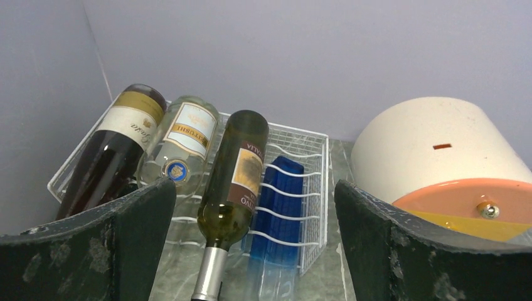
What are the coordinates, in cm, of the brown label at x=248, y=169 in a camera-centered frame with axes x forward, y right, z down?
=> (37.7, -2.3, 2.4)
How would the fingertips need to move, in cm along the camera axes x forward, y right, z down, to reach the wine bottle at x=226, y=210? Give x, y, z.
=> (19.0, -4.3, 5.5)
